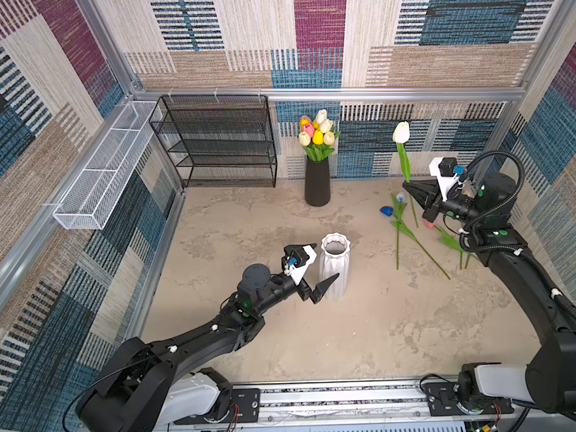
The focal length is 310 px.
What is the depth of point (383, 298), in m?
0.927
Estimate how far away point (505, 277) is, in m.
0.555
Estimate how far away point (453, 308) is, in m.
0.904
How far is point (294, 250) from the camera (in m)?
0.741
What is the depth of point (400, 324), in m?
0.877
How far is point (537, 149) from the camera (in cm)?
94.0
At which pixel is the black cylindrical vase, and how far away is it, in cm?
(317, 175), 108.0 cm
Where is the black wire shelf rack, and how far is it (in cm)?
(241, 151), 117.2 cm
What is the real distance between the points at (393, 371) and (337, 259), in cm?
33.0
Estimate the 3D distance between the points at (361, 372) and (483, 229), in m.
0.472
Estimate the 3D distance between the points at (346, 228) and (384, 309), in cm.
30.5
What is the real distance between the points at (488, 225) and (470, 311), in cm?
39.2
